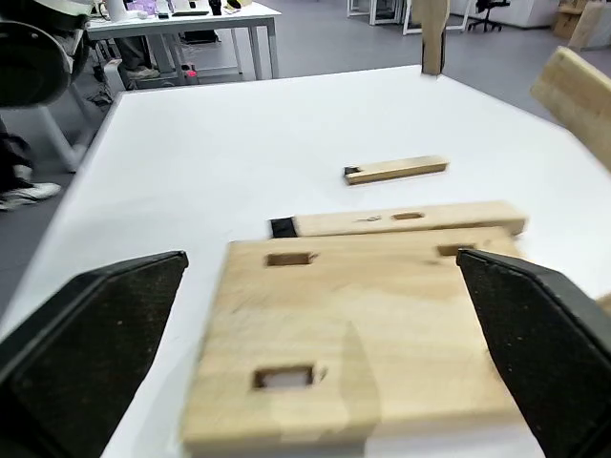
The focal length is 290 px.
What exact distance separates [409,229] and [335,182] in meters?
0.132

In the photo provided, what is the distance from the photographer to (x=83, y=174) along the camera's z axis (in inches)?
15.58

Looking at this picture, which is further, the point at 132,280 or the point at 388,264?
the point at 388,264

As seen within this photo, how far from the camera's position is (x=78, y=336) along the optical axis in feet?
0.198

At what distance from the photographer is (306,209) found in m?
0.319

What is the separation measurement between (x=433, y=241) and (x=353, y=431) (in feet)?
0.504

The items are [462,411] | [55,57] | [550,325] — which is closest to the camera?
[550,325]

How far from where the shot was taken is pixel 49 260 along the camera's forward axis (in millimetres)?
276

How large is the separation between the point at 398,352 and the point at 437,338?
2.7cm

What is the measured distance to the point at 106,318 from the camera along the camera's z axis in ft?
0.213

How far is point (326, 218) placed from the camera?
27.0 centimetres

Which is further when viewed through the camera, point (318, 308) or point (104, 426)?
point (318, 308)

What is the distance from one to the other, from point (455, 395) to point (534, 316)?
108 mm

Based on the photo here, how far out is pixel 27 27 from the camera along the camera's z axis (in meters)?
0.196

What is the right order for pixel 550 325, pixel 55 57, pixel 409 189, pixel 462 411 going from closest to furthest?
pixel 550 325 < pixel 462 411 < pixel 55 57 < pixel 409 189

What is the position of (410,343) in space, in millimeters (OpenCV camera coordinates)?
(56, 60, 171)

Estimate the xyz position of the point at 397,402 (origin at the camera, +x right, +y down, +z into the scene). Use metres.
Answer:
(0.042, 0.082, 0.149)

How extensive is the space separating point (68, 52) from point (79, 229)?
0.564 feet

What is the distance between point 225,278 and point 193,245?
9.1cm

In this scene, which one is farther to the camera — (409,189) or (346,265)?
(409,189)

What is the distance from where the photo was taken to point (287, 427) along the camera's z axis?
0.471 ft

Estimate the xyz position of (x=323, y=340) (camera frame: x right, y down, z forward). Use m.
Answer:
(0.005, 0.058, 0.174)

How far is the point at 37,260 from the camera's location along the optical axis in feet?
0.904
